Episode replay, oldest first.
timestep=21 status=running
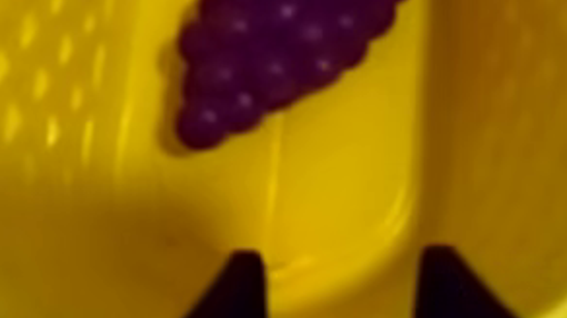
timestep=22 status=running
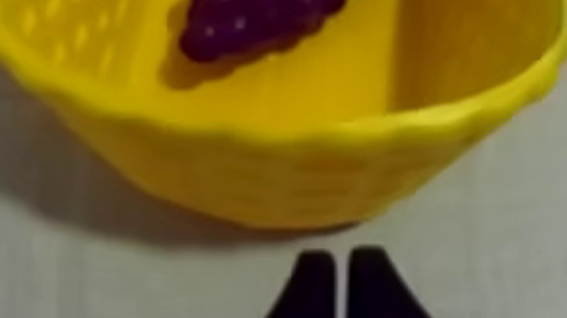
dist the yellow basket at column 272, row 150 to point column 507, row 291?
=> 0.146 m
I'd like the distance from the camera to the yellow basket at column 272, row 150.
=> 0.205 m
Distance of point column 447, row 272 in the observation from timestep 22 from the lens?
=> 0.304 m
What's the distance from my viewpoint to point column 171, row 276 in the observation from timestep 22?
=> 0.300 m
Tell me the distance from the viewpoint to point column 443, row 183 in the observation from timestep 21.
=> 0.281 m
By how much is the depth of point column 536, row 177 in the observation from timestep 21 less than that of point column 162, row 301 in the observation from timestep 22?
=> 0.071 m
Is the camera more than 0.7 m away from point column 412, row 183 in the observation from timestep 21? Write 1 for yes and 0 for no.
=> 0
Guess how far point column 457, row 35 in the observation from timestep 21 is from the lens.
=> 0.292 m
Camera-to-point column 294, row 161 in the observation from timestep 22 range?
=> 0.213 m
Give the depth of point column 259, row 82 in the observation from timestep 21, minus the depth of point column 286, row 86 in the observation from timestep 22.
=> -0.076 m
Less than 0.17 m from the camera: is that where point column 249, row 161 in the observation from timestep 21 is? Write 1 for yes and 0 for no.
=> 0
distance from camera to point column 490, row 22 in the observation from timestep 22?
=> 0.290 m
